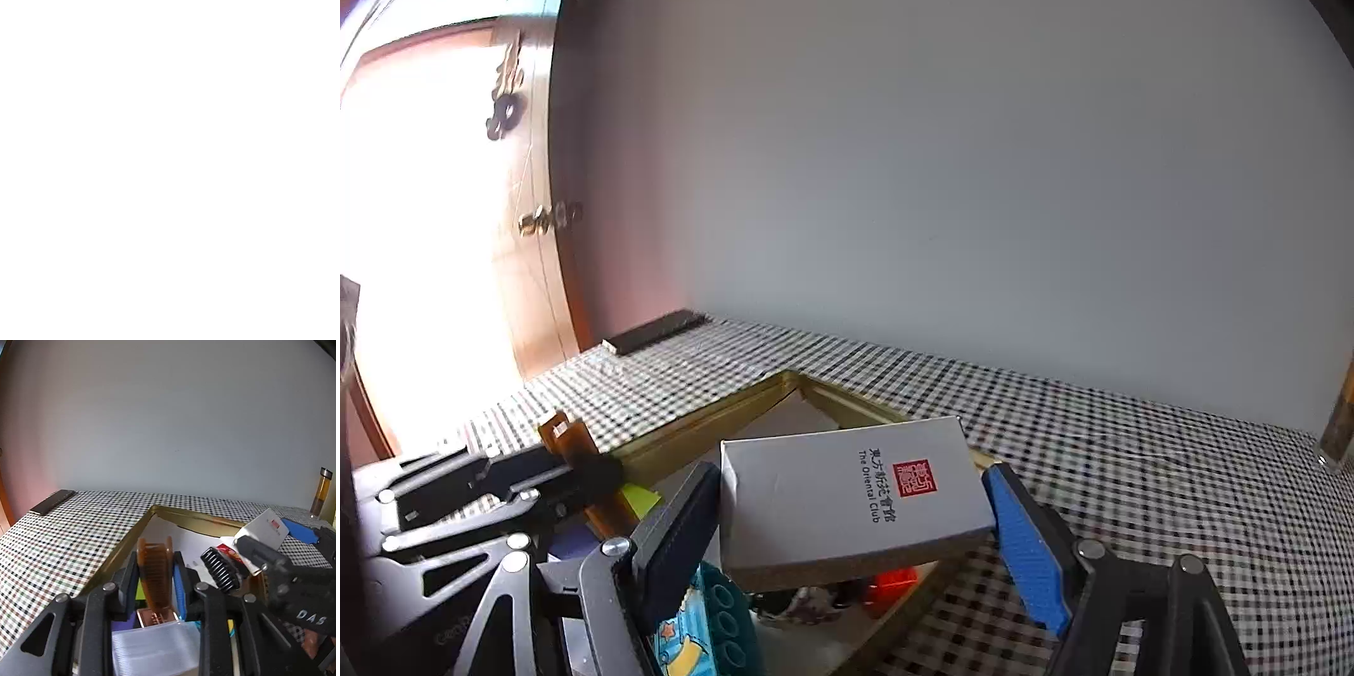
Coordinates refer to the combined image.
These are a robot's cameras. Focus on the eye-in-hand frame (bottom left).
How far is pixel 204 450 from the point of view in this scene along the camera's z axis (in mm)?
440

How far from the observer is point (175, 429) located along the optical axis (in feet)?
1.362

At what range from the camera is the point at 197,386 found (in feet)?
1.147

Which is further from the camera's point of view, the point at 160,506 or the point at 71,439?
the point at 71,439

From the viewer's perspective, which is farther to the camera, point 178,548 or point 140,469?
point 140,469

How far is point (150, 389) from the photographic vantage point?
35.9cm

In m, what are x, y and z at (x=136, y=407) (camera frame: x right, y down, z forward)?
(-0.083, -0.292, 0.384)

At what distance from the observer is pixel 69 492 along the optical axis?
43.1 centimetres

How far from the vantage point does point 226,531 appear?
0.927 ft

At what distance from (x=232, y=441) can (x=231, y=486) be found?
14.5cm

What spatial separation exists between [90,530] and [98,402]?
38.3 cm

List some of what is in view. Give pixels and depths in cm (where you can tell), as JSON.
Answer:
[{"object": "dark phone", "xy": [52, 505], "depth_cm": 35.9}, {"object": "brown comb", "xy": [155, 567], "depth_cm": 10.7}, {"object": "checked tablecloth", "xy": [43, 546], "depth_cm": 22.8}, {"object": "black hair clip", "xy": [219, 572], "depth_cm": 17.1}, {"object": "clear plastic box", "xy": [155, 647]}, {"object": "gold tin tray", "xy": [123, 544], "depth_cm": 20.9}]

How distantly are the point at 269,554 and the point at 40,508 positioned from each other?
49.6cm

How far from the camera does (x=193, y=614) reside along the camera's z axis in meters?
0.063

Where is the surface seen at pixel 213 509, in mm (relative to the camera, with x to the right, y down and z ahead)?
(123, 4, 419)

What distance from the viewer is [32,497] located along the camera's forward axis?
1.682 ft

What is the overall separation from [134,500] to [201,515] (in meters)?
0.214

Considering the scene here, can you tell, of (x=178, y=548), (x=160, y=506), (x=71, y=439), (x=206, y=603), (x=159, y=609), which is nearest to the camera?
(x=206, y=603)
